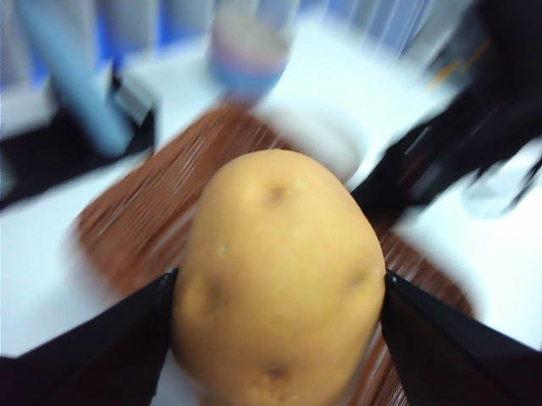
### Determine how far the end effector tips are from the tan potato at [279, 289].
0.042 metres

